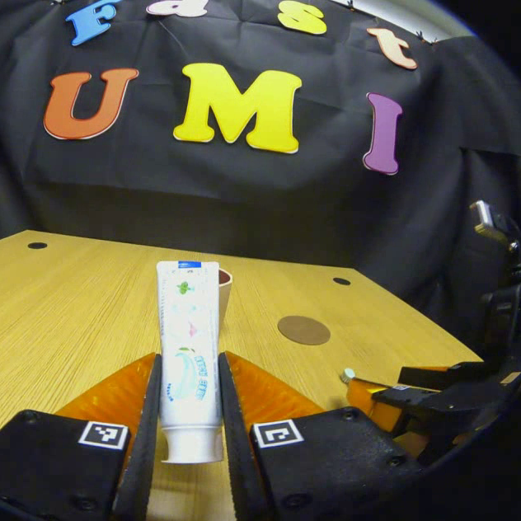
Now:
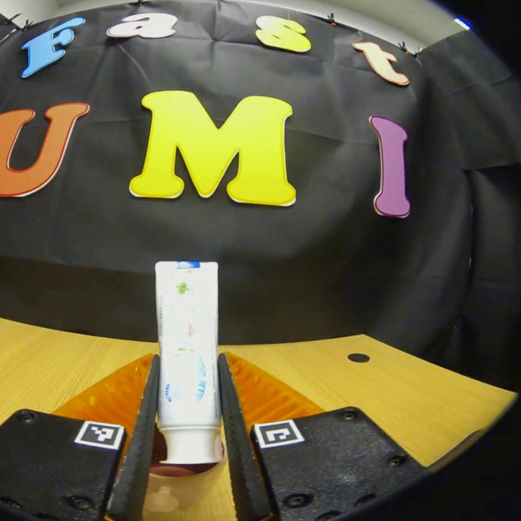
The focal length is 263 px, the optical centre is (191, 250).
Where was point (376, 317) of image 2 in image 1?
[363, 254]
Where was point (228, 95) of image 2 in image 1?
[251, 68]
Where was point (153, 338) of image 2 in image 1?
[185, 245]
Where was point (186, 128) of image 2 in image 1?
[217, 92]
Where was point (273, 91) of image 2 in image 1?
[288, 66]
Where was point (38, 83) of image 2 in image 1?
[89, 51]
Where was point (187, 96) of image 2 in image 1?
[218, 68]
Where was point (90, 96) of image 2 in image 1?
[138, 63]
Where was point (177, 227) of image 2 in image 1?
[209, 162]
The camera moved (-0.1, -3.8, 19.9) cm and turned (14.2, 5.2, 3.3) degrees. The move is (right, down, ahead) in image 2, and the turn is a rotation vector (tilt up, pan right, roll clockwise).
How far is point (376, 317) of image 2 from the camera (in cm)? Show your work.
Match in image 1: (363, 254)
Lens distortion: too large to triangulate
Depth ≈ 51.3 cm
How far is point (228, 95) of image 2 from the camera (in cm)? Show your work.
Match in image 1: (251, 68)
Lens distortion: too large to triangulate
Depth ≈ 50.1 cm
